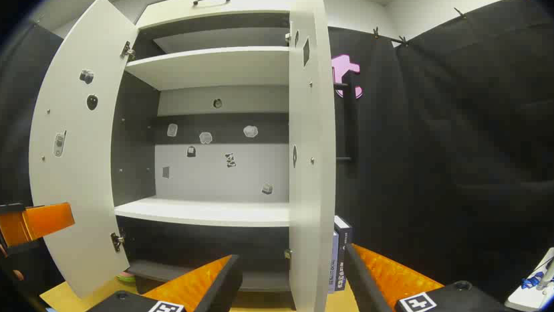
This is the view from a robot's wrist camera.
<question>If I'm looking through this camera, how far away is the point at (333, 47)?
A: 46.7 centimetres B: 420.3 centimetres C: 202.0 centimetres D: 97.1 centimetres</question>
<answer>D</answer>
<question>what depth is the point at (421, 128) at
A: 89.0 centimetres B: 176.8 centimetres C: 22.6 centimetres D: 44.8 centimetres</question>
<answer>A</answer>
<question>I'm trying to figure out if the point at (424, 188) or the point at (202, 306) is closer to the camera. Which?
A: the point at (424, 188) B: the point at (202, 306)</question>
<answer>B</answer>
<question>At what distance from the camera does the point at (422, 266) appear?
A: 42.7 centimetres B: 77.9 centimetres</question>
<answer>B</answer>
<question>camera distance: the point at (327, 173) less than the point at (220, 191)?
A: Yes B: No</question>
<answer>A</answer>
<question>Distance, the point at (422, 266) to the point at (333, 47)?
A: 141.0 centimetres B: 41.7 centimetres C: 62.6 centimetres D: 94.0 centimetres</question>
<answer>A</answer>
